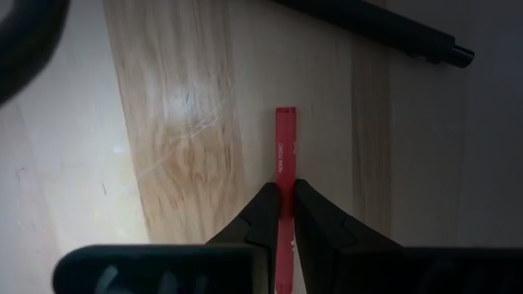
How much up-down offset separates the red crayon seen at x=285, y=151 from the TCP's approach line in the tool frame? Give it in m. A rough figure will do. 0.02 m up.
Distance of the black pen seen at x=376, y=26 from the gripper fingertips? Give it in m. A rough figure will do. 0.07 m.
